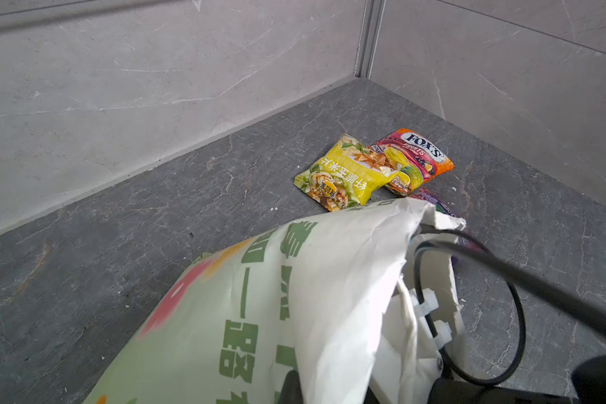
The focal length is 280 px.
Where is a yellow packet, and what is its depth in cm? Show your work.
Pixel: (340, 181)
Edge pixels: (318, 201), (372, 150)
Size in the image = sqrt((372 - 318)^2 + (201 - 150)^2) = 74 px
Real size ≈ 13.0 cm
Distance = focal length * real size / size in the image = 280 * 13.0 / 74 = 49.2 cm
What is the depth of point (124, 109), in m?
0.456
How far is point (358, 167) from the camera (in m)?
0.462
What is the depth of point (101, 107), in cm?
43.3
